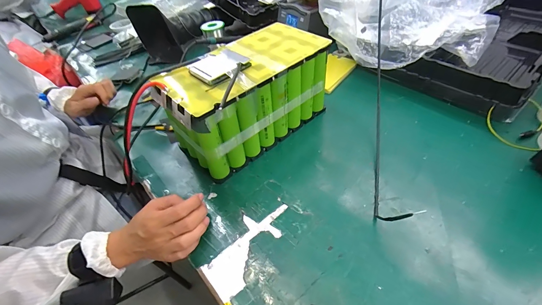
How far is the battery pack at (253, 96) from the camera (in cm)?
49.0
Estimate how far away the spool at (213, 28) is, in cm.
79.7
